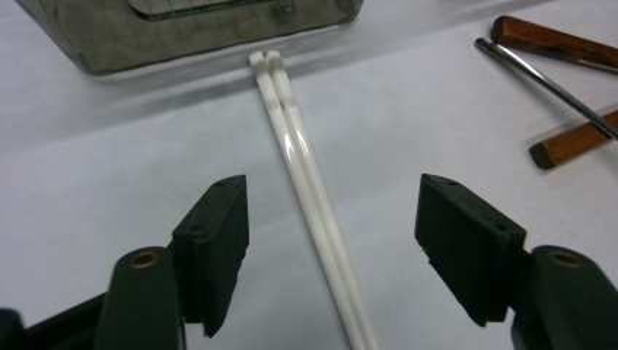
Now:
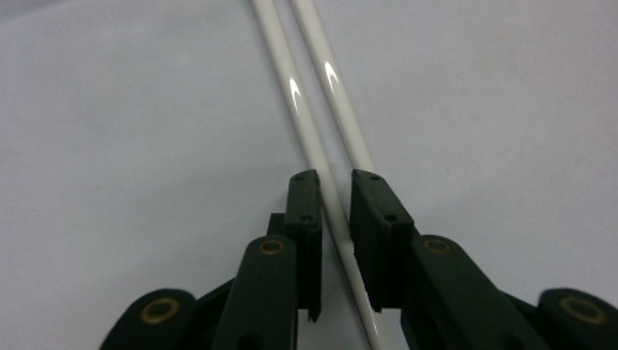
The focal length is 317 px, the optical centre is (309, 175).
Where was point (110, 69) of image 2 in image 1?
[151, 172]
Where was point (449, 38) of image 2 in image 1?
[399, 159]
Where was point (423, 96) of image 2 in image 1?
[381, 200]
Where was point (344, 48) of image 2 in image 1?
[325, 164]
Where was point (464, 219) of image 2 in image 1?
[413, 294]
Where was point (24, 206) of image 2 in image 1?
[69, 279]
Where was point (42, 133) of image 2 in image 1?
[93, 220]
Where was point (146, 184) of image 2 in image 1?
hidden
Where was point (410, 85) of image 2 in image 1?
[372, 192]
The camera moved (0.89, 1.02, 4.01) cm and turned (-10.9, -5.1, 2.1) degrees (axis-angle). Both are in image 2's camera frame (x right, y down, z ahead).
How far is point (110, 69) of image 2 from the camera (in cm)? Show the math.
In image 1: (151, 172)
Lens distortion: small
Without the rotation = (151, 172) rotated by (10.9, 5.1, -2.1) degrees = (181, 117)
Disparity in x = 181 - 110 = 71 px
Pixels from centre = 181 - 309 = -128 px
Depth = (focal length · move right - pixels from centre · move ahead) / disparity = (317 · 0.89 - (-128) · 4.01) / 71 = (282.13 - (-513.28)) / 71 = 795.41 / 71 = 11.2 cm
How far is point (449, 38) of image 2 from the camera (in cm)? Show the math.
In image 1: (399, 159)
Lens distortion: small
Without the rotation = (399, 159) rotated by (10.9, 5.1, -2.1) degrees = (432, 92)
Disparity in y = 92 - 38 = 54 px
Pixels from centre = 92 - 175 = -83 px
Depth = (focal length · move down - pixels from centre · move ahead) / disparity = (317 · 1.02 - (-83) · 4.01) / 54 = (323.34 - (-332.83)) / 54 = 656.17 / 54 = 12.2 cm
